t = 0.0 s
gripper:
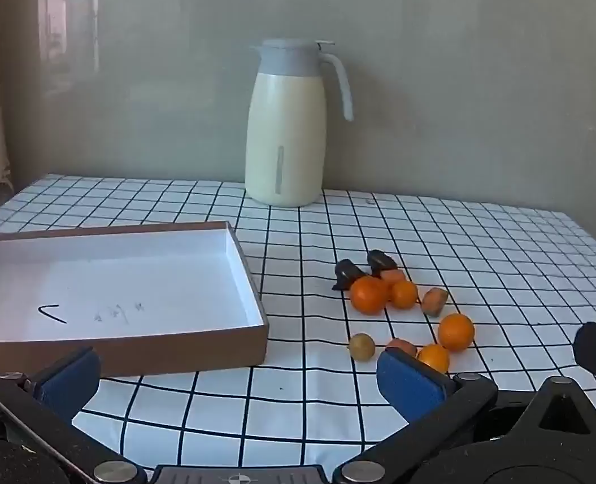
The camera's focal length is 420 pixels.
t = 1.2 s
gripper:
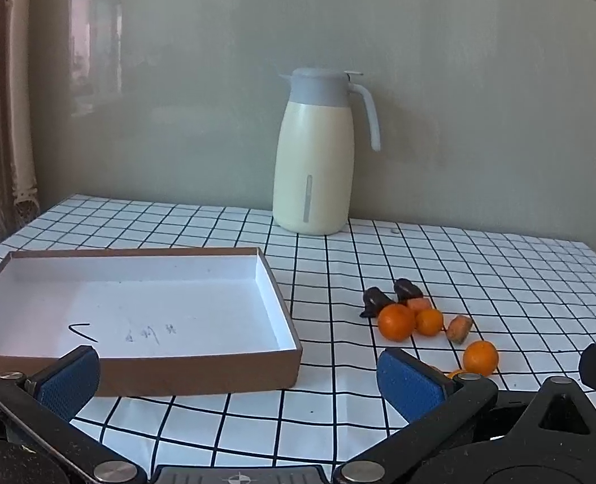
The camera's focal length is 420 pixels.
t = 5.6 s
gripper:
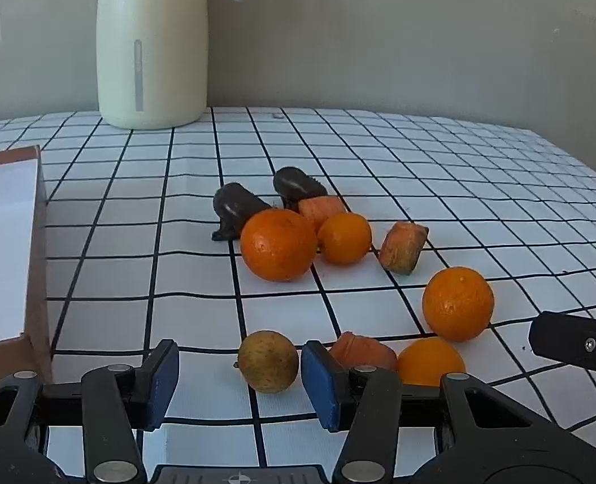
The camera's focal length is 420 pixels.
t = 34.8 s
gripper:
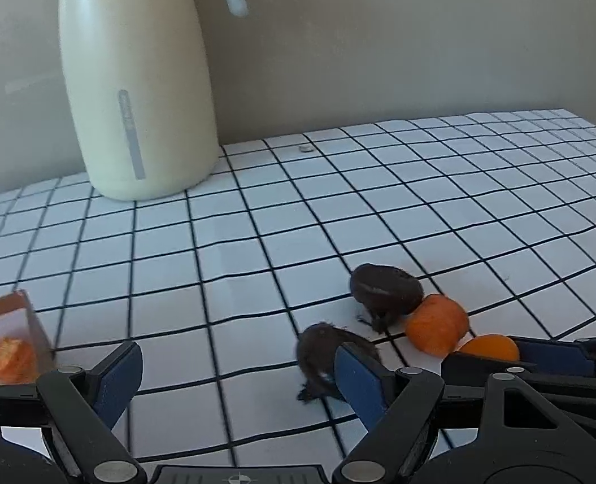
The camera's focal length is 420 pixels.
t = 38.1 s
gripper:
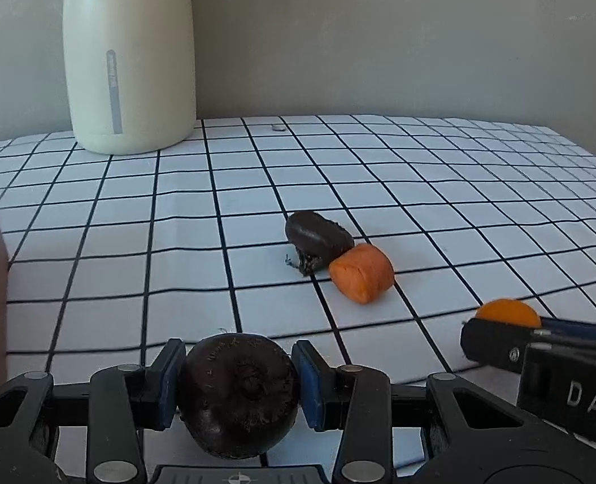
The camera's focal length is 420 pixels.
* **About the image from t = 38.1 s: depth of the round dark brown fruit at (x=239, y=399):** 114 mm
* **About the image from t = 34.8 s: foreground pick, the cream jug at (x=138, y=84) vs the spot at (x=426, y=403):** the spot at (x=426, y=403)
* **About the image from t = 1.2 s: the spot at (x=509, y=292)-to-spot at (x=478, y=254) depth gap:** 121 mm
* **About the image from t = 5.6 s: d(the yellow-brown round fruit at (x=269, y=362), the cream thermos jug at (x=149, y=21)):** 379 mm
